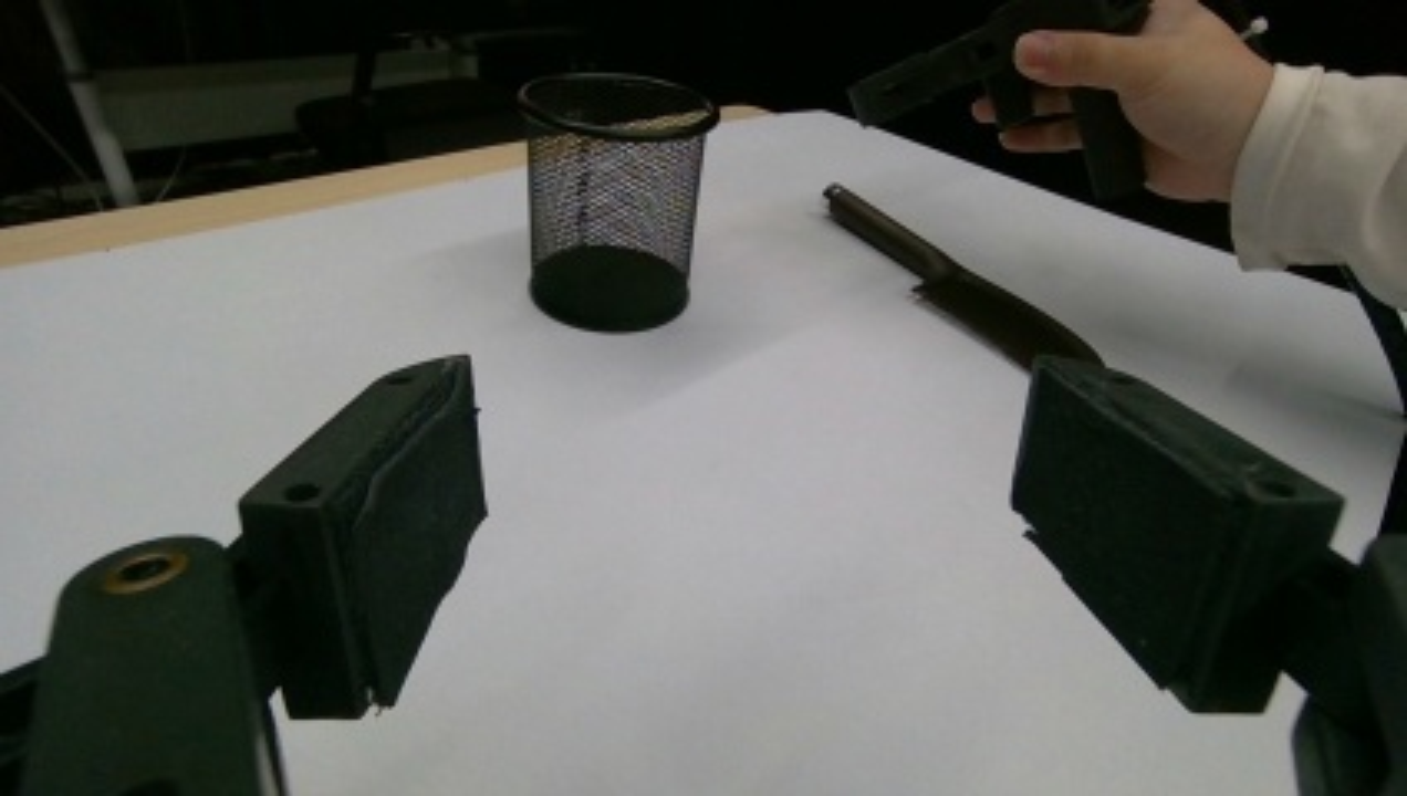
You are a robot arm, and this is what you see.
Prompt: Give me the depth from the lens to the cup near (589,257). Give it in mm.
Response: Somewhere near 329 mm.

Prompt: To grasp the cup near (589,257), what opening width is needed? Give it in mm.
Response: I'd say 76 mm.

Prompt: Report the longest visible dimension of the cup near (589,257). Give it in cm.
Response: Looks like 12.6 cm.

